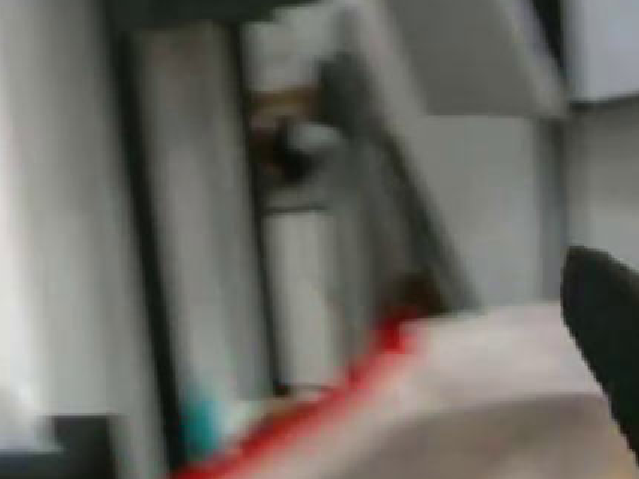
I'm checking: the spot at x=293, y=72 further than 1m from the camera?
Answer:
Yes
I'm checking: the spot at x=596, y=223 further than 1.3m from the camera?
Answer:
Yes
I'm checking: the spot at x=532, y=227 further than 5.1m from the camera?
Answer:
No
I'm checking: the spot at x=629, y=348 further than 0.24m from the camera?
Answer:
No
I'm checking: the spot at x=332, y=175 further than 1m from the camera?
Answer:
Yes
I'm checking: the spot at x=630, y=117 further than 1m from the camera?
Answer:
Yes
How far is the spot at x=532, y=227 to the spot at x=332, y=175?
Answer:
1.07m
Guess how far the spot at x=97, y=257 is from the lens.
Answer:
0.94m
